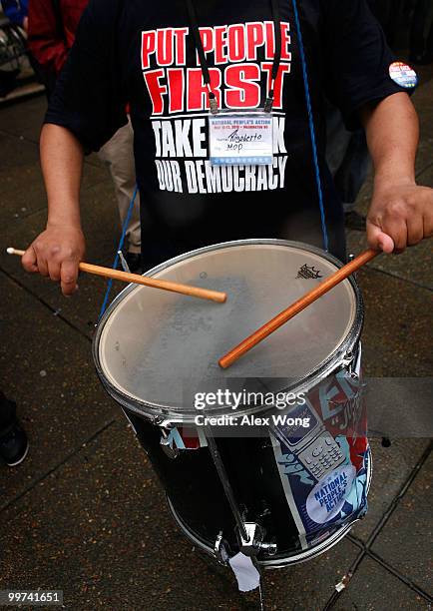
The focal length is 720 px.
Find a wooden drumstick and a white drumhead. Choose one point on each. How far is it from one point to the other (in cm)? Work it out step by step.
Wooden drumstick: at (143, 280), depth ≈ 98.8 cm
White drumhead: at (208, 330), depth ≈ 103.6 cm
Difference in the image plane ≈ 11.4 cm
Depth difference = 103.6 - 98.8 = 4.8 cm
Total distance = √(difference in the image plane² + depth difference²) = √(11.4² + 4.8²) = 12.4 cm
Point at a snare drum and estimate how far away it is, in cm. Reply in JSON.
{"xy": [290, 359], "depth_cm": 95.8}
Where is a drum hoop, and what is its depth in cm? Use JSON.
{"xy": [299, 385], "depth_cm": 87.4}
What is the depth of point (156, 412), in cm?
89.0
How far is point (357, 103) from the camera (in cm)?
104.4
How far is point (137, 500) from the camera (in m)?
1.38
